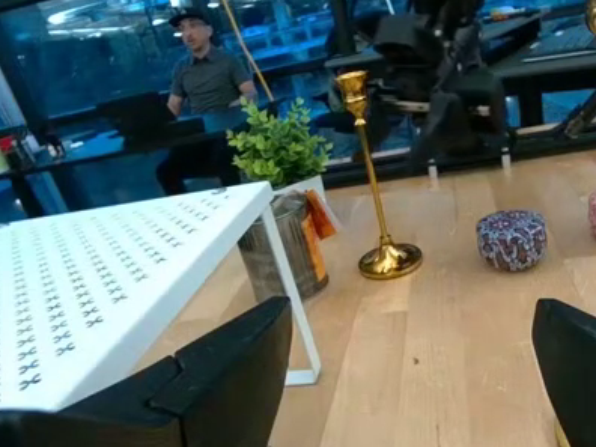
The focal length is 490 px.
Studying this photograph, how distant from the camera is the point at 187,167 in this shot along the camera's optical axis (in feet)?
8.76

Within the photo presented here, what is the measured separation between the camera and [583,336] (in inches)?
3.12

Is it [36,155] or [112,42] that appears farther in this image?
[112,42]

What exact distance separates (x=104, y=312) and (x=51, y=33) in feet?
13.77

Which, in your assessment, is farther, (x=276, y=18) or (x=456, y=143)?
(x=276, y=18)

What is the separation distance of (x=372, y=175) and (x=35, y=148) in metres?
2.64

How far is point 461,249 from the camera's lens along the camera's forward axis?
49.6cm

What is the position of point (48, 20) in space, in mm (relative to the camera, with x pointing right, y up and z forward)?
(-1751, 1447, 3759)

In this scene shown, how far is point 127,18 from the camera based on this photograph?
11.913 ft

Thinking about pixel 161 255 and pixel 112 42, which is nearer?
pixel 161 255

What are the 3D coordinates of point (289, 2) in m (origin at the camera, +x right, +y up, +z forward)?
(-0.044, 1.509, 3.386)

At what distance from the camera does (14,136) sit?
2.59m

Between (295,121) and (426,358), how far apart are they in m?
0.36

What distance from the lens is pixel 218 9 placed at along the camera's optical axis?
3.49 metres

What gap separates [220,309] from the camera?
51.8cm

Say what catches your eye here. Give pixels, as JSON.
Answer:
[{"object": "person", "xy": [205, 69]}]

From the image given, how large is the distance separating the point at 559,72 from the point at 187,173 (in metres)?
2.06

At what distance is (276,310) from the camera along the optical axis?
97 millimetres
